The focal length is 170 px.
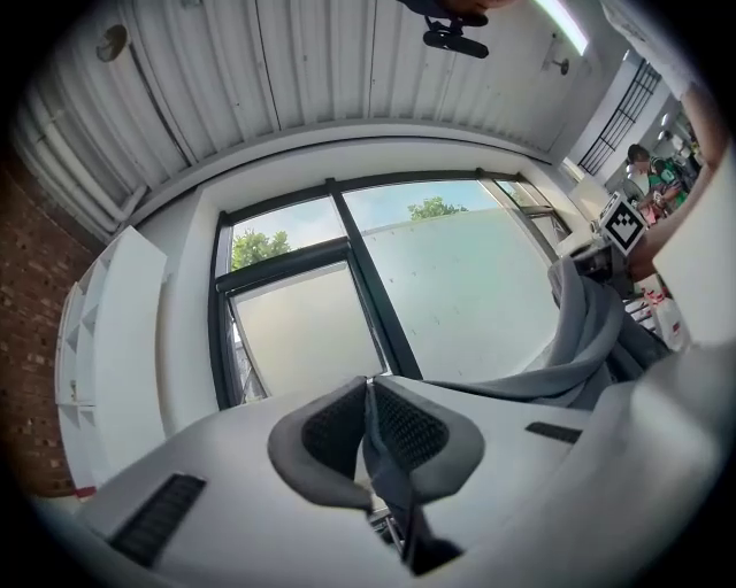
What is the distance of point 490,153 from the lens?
1353 millimetres

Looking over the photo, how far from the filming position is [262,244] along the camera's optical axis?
1088mm

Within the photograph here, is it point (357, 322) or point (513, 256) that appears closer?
point (357, 322)

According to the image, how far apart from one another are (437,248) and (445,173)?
1020 millimetres

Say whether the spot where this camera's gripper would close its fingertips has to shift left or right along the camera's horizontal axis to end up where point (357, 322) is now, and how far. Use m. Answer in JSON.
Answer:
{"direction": "left", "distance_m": 0.082}

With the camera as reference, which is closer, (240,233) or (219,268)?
(219,268)

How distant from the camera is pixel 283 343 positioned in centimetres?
94.2

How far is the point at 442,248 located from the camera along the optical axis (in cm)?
114.1

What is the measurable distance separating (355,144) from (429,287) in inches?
46.34

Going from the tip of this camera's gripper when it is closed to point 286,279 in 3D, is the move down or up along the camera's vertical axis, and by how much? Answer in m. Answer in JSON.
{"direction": "up", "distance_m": 0.135}

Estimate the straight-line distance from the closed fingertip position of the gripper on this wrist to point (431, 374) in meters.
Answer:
0.869

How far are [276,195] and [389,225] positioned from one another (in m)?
0.939

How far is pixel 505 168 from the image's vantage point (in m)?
1.593

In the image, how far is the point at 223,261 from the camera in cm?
97.0

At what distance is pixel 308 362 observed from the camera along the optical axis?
930 millimetres

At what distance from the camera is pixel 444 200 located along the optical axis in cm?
135.3

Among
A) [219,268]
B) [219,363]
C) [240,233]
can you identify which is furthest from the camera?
[240,233]

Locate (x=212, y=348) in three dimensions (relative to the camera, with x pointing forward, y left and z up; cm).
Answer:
(69.4, 81.2, -28.7)

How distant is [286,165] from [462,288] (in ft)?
4.853

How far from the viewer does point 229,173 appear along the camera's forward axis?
2.957 feet

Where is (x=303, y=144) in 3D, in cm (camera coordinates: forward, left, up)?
(99.2, 48.6, 109.0)

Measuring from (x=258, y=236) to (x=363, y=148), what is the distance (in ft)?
3.365

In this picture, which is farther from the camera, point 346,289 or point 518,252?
point 518,252

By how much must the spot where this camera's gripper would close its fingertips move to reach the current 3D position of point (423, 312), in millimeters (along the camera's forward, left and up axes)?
(848, -297, -59)

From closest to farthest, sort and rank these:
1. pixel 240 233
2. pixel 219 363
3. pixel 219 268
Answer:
1. pixel 219 363
2. pixel 219 268
3. pixel 240 233

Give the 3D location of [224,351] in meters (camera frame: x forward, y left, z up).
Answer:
(0.726, 0.753, -0.307)

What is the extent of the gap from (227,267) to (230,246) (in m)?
0.200
